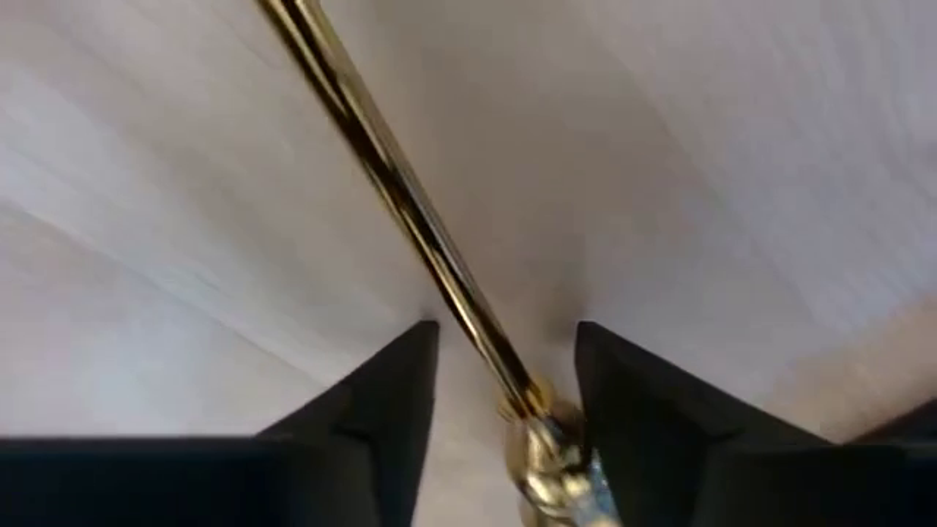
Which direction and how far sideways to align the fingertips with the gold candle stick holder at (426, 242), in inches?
0.7 in left.
